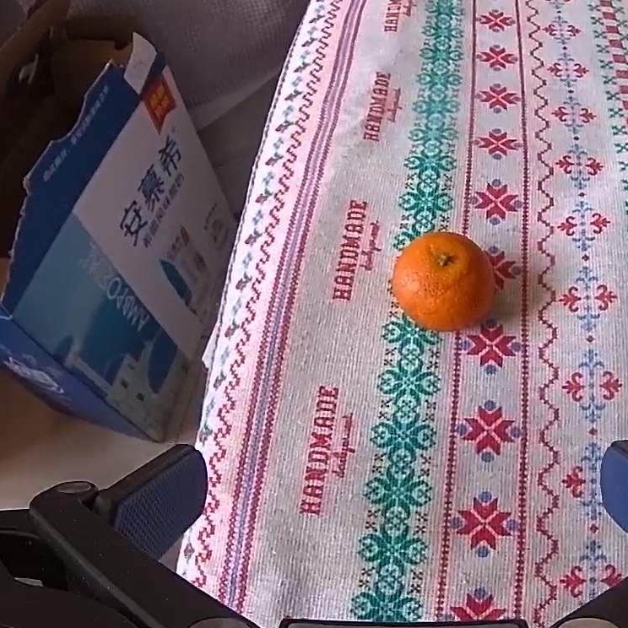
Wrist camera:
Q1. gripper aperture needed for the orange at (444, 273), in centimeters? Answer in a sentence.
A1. The width across the orange at (444, 273) works out to 3.1 centimeters.

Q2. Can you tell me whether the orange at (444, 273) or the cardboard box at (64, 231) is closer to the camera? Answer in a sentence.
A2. Comparing the orange at (444, 273) with the cardboard box at (64, 231), the nearer to the camera is the orange.

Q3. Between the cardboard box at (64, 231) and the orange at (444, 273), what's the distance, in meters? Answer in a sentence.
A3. From the cardboard box at (64, 231) to the orange at (444, 273) it is 0.292 meters.

